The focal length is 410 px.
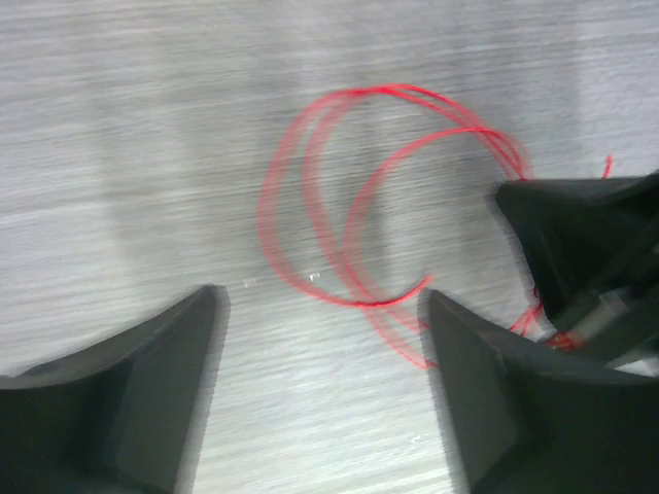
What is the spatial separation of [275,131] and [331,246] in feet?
0.217

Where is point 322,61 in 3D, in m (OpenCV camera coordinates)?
(-0.004, -0.094, 0.201)

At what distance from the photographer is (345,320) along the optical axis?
0.749 ft

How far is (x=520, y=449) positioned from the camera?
0.072 meters

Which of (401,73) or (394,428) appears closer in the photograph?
(401,73)

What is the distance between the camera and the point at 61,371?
2.81 inches

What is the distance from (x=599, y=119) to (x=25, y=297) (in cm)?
32.5

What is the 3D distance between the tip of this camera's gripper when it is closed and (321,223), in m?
0.074

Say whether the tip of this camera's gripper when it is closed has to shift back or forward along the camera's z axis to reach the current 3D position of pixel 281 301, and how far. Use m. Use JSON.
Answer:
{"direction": "forward", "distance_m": 0.071}

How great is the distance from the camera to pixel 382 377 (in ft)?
0.784

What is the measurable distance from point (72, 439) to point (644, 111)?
30.4 cm

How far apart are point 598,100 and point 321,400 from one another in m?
0.235

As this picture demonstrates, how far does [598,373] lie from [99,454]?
0.283ft

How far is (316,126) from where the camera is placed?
0.676ft

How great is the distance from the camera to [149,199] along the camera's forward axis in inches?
7.85

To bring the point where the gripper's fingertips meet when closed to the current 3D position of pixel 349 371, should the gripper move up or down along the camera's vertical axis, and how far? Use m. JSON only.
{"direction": "down", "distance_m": 0.053}

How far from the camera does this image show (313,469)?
243 mm

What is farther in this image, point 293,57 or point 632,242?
point 293,57

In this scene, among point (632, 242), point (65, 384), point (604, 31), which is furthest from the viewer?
point (604, 31)

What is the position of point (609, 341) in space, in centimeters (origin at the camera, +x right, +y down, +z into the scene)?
(9.8, 3.2, 14.0)

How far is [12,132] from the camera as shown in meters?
0.184

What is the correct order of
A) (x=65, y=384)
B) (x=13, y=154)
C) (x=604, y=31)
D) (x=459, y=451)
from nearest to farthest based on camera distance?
(x=65, y=384) < (x=459, y=451) < (x=13, y=154) < (x=604, y=31)

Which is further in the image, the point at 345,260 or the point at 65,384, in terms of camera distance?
the point at 345,260

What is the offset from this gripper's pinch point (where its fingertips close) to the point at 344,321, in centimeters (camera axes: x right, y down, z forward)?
(1.1, 2.3, 7.9)

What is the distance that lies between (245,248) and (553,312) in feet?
0.488

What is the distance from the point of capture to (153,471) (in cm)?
8.8

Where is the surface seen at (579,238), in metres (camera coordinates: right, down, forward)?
(0.104, -0.005, 0.168)
